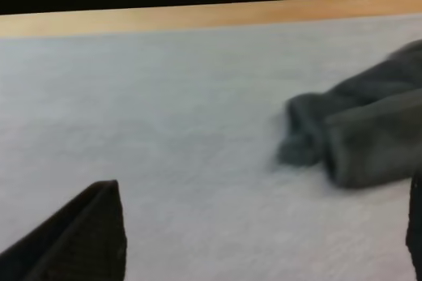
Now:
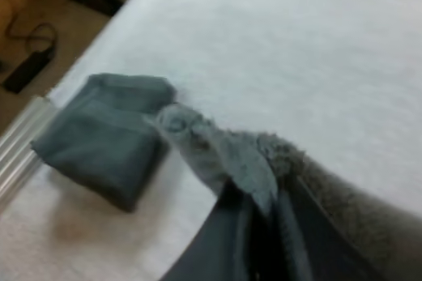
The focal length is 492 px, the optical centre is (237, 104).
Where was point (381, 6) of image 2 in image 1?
[92, 71]
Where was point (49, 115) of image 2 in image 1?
out of view
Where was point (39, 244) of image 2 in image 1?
out of view
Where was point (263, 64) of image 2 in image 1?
out of view
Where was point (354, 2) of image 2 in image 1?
[67, 74]
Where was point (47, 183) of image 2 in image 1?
out of view
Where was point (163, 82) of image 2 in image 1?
out of view
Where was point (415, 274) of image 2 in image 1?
out of view
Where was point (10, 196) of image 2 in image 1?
out of view
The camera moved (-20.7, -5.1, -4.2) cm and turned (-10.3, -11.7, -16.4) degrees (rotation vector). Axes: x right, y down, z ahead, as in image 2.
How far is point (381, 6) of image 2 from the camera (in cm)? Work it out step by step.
Match in image 1: (92, 71)
Lens distortion: small
With the camera's turn undone = (92, 71) rotated by (10.3, 11.7, 16.4) degrees = (220, -42)
Shift in x = 220 − 381 = -161 px
Pixels from centre = 220 − 237 = -17 px
Depth = (focal length × move right − pixels from centre × move ahead) ÷ shift = (492 × (-20.7) − (-17) × (-4.2)) ÷ (-161) = (-10184.4 − 71.4) ÷ (-161) = -10255.8 ÷ (-161) = 63.7 cm
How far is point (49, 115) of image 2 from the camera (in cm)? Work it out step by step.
Match in image 1: out of view, so can't triangulate
Depth ≈ 73.1 cm
